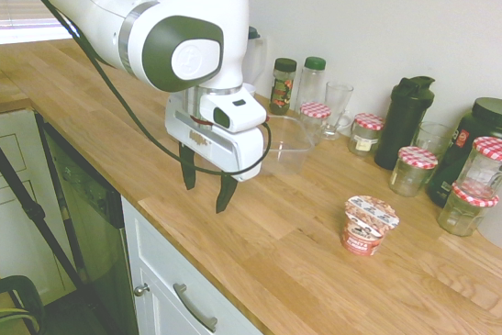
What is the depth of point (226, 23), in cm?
43.8
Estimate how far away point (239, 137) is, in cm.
49.3
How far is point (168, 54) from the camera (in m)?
0.387
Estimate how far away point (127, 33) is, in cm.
39.9
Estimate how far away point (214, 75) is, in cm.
44.5
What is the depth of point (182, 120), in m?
0.585
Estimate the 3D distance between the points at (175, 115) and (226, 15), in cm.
20.4
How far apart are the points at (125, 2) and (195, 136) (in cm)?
21.2
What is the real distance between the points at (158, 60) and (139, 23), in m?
0.045
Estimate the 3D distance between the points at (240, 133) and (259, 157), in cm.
5.0
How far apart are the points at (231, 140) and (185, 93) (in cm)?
9.3
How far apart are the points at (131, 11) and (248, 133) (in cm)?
20.4
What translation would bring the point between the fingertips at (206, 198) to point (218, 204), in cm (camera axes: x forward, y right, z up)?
-4.2, 2.6, -1.0
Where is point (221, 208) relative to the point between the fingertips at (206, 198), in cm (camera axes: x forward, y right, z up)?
-3.7, 3.0, -1.7
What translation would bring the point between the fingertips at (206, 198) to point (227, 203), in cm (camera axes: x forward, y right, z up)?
-3.6, 4.0, -0.8
